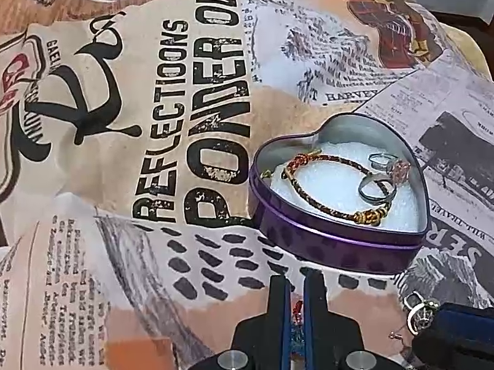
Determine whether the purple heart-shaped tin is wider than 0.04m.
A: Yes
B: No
A
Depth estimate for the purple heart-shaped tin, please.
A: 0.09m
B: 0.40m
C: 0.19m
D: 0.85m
C
